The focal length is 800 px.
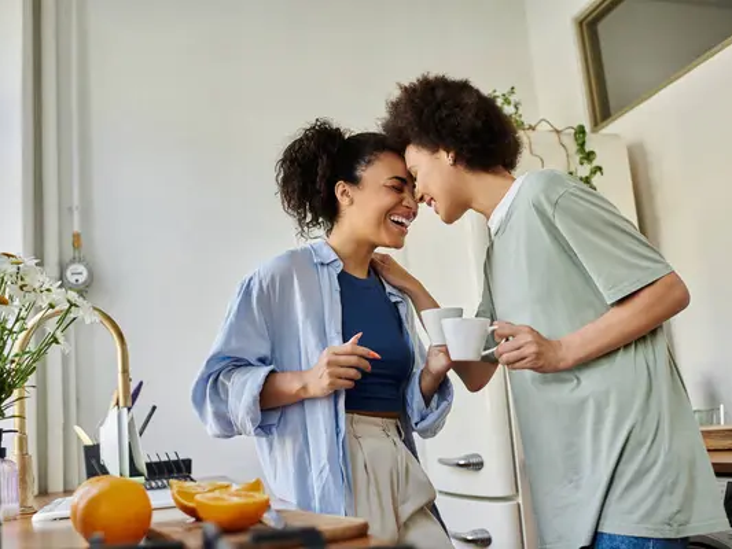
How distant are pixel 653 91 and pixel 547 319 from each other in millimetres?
1833

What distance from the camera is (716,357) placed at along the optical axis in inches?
101

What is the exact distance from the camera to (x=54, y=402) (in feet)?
8.55

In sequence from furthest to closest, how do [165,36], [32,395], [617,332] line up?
1. [165,36]
2. [32,395]
3. [617,332]

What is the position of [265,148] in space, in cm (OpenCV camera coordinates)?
(-39, -49, 308)

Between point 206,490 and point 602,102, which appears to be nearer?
point 206,490

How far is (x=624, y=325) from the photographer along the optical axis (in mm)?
1227

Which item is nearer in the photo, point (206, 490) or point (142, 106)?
point (206, 490)

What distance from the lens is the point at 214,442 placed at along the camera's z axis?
2.77 meters

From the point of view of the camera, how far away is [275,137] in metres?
3.10

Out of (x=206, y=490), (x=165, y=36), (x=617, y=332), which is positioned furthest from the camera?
(x=165, y=36)

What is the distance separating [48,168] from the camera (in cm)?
276

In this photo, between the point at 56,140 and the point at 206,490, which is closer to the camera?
the point at 206,490

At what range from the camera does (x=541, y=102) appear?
11.5 feet

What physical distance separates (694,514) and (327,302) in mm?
711

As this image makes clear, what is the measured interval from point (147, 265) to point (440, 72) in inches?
59.1

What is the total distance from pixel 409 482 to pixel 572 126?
216cm

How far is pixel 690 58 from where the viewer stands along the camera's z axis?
2.70m

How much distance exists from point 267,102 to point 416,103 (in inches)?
65.2

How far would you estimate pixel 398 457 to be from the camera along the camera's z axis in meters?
1.44

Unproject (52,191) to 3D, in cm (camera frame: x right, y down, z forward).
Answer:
(-108, -29, 275)

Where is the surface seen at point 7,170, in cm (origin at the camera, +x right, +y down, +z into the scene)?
(-124, -36, 276)

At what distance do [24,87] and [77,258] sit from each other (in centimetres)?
62
